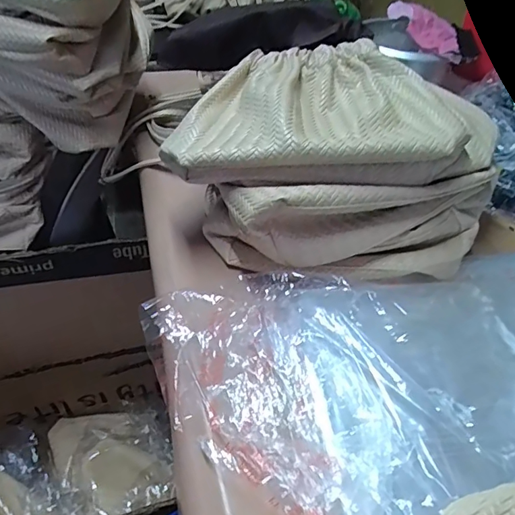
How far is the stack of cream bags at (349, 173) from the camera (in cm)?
51.4
